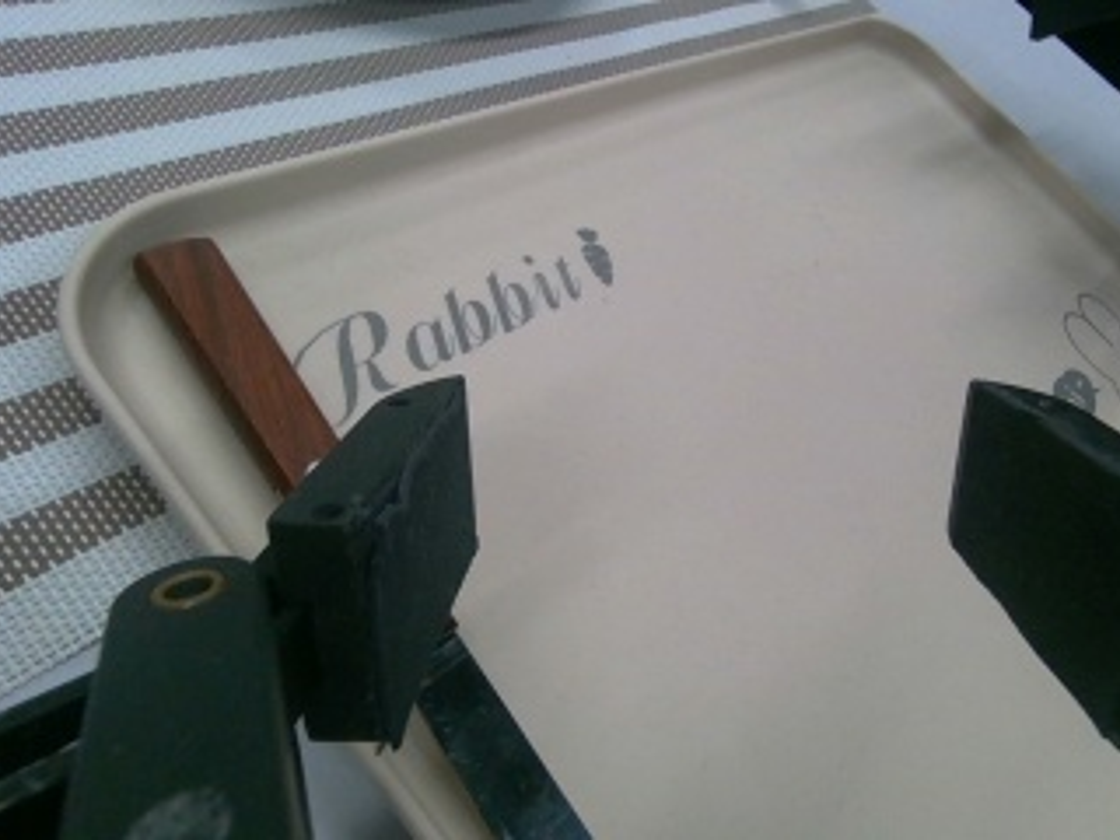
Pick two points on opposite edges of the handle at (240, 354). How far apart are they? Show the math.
Actual size: about 1.3 cm
Edge pixels: (212, 373), (271, 335)
Size in the image = sqrt((271 - 212)^2 + (373 - 335)^2) = 70 px
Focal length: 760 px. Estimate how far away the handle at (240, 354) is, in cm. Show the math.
Distance = focal length * actual size / size in the image = 760 * 1.3 / 70 = 14.1 cm
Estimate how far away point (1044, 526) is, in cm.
8.6
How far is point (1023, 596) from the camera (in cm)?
9.0
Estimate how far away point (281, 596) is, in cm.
6.9
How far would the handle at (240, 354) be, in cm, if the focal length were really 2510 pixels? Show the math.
Distance = focal length * actual size / size in the image = 2510 * 1.3 / 70 = 46.6 cm
